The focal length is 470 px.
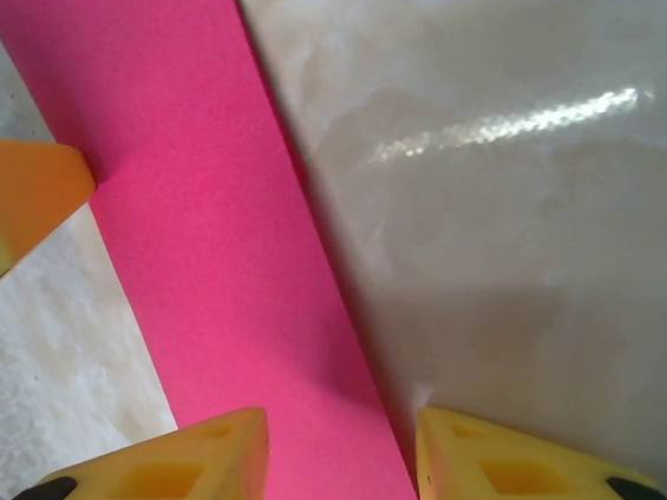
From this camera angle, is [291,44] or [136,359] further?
[136,359]

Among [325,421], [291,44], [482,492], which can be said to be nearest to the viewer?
[482,492]

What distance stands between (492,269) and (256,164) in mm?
52

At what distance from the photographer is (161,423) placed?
0.560 feet

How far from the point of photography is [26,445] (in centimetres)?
32.7

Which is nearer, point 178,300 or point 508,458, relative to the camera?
point 508,458

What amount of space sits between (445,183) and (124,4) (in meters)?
0.088

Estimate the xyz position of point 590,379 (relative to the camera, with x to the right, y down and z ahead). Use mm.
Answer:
(39, 19, 69)

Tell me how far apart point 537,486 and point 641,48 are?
0.062 m

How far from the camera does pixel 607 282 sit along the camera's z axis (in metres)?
0.063

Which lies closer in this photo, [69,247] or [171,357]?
[171,357]

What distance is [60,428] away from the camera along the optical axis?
0.845ft

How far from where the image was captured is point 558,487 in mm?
64

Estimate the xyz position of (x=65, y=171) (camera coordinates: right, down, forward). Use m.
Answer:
(-0.069, -0.020, 0.121)

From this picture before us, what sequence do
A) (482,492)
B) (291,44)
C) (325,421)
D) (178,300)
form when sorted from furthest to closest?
(178,300)
(325,421)
(291,44)
(482,492)

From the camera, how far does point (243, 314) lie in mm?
117

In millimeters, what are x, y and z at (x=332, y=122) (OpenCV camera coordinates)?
(0, -23, 83)

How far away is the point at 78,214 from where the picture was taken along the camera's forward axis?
6.23 inches

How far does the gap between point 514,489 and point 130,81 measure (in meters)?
0.120

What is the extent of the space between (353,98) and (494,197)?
2.9cm

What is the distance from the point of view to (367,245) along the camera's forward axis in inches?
3.42

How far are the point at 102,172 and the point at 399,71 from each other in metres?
0.103

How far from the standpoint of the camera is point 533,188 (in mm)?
66
